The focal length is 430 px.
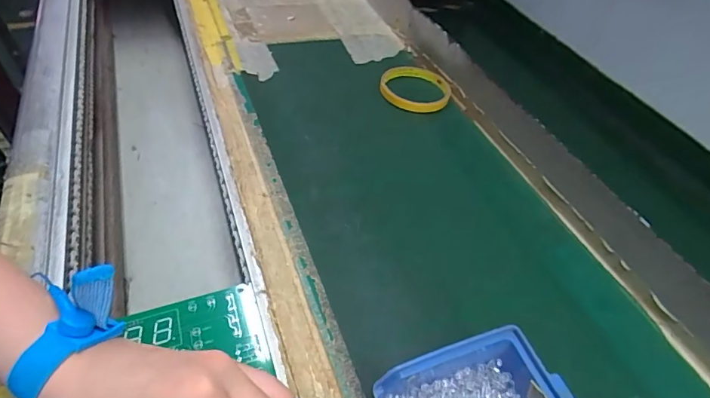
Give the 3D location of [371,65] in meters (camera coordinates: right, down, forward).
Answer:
(0.022, -0.174, 0.562)

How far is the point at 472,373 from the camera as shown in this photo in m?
0.267

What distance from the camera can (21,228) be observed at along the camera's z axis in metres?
0.335

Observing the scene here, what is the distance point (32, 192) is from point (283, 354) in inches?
10.17

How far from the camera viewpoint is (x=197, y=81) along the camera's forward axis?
0.509m

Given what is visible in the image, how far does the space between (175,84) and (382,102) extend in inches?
15.90

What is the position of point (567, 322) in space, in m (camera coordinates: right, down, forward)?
(0.161, 0.094, 0.321)

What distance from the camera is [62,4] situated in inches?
23.96

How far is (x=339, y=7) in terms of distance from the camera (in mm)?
698

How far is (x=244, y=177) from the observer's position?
0.400m

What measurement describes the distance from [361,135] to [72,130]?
29.0 cm

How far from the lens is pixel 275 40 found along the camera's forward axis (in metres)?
0.594

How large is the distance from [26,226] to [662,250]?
480 mm

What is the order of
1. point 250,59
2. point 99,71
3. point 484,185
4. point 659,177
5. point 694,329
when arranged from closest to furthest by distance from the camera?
1. point 694,329
2. point 484,185
3. point 250,59
4. point 99,71
5. point 659,177

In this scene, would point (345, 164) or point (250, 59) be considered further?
point (250, 59)

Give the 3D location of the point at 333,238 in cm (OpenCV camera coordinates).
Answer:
(-1.8, 3.3, 35.9)

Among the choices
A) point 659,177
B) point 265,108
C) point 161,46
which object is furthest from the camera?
point 659,177

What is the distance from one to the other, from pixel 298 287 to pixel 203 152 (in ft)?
1.159

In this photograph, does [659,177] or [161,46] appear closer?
[161,46]

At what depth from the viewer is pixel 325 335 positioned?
0.292 m

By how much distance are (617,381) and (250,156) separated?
34.9 centimetres

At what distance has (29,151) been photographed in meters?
0.398

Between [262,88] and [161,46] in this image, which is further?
[161,46]
